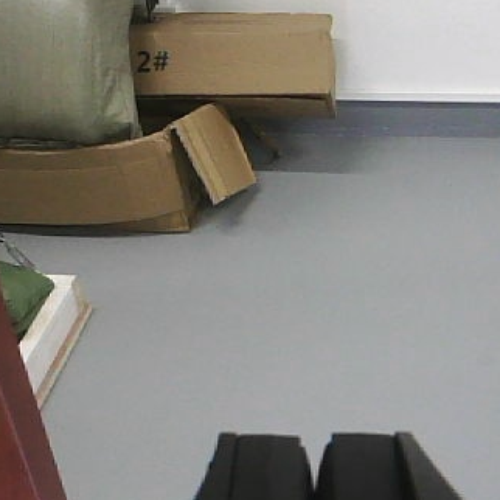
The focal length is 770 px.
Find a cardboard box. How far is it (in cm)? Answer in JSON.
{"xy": [255, 62], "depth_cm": 191.9}
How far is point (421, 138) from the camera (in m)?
2.283
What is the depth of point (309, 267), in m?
1.773
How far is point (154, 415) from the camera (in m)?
1.406
